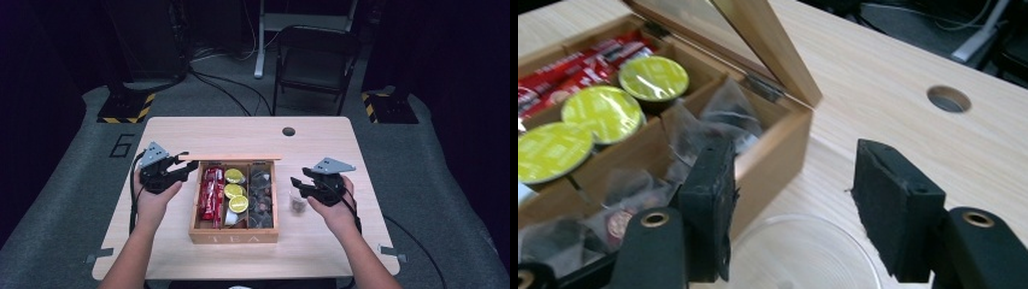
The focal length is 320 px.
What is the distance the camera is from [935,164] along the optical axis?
31.2 cm

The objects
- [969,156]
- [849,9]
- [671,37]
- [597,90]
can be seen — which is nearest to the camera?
[597,90]

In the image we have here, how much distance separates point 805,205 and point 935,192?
20.7 cm

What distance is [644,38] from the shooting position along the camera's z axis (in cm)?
30.4

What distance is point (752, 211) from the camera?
0.248 metres

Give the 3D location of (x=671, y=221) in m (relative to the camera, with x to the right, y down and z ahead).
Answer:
(-0.021, 0.016, 0.066)

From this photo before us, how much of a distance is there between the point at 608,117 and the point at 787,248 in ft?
0.541

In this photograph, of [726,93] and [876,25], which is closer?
[726,93]

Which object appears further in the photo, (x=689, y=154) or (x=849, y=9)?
(x=849, y=9)

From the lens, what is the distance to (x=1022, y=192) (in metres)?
0.296

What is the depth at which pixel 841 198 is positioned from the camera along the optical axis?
0.281 meters

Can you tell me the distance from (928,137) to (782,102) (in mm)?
181

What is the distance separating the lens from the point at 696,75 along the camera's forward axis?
293mm

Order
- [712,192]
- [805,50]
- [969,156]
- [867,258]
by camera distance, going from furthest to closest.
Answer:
[805,50] > [969,156] > [867,258] > [712,192]

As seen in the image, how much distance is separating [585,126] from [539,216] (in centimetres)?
6.3

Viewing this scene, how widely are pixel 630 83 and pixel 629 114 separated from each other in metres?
0.026

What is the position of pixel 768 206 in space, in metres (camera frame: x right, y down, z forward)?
(-0.004, 0.053, 0.271)

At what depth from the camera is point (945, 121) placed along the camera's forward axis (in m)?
0.354

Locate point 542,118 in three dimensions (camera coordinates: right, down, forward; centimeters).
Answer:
(-16.7, -1.9, 22.8)

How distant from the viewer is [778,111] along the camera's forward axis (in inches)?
9.75

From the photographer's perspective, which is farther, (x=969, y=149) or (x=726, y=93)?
(x=969, y=149)

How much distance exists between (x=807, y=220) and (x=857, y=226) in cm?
12.0

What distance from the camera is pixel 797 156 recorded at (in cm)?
27.0
